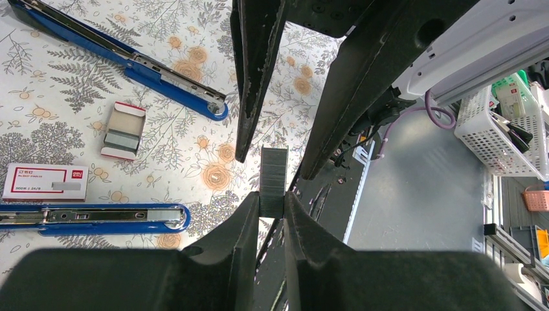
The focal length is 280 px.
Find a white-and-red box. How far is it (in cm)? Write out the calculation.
Pixel: (37, 181)
Edges: (45, 164), (45, 200)
Span in pixels = 200 - 164 = 36 px
Real span ≈ 3.9 cm
Distance = focal length * real span / span in pixels = 280 * 3.9 / 36 = 30.3 cm
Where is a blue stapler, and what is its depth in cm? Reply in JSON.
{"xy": [65, 219], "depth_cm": 28.0}
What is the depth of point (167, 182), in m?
0.36
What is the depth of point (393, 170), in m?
0.59
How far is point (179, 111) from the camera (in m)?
0.41
